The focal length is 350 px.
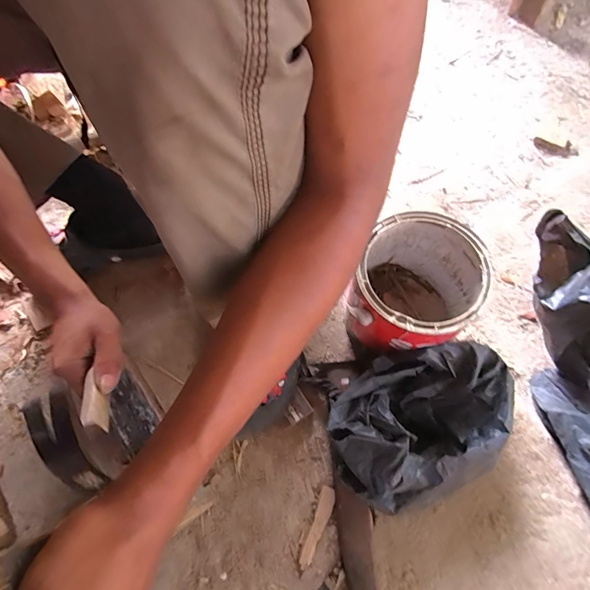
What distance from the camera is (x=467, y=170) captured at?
2.212 ft

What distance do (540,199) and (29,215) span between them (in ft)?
2.547

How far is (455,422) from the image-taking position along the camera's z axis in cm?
41.2

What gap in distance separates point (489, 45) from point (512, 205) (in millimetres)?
442

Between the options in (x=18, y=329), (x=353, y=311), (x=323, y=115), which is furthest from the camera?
(x=18, y=329)

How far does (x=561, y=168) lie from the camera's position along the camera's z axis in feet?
2.165

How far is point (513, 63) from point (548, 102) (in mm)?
128

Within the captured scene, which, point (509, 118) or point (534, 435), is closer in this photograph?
point (534, 435)

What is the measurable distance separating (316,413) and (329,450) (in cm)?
5.0

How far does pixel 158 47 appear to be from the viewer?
11.5 cm

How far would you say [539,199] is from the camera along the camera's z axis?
24.87 inches

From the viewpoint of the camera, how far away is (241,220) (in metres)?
0.217

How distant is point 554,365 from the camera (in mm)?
513

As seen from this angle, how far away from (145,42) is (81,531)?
0.722 ft

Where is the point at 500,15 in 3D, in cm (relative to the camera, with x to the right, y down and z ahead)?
(48.5, -66.0, 83.2)

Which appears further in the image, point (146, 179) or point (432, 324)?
point (432, 324)

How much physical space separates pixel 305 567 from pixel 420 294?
38.7 cm

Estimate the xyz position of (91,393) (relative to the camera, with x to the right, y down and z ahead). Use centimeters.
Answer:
(-20.4, 9.9, 35.3)

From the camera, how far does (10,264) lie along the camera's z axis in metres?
0.381

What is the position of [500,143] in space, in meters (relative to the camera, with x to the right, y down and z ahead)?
(0.397, -0.293, 0.682)

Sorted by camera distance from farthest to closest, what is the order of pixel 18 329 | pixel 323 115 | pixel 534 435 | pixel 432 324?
pixel 18 329
pixel 534 435
pixel 432 324
pixel 323 115

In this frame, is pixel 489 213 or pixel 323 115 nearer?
pixel 323 115

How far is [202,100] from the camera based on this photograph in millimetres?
137
